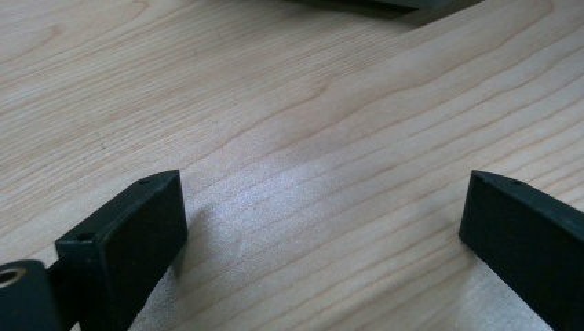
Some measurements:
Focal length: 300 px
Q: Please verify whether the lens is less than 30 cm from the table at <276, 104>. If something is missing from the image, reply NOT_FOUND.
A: Yes
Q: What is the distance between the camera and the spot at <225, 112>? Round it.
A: Around 15 cm
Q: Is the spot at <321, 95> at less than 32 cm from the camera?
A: Yes
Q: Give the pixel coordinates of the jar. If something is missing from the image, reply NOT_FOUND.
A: NOT_FOUND
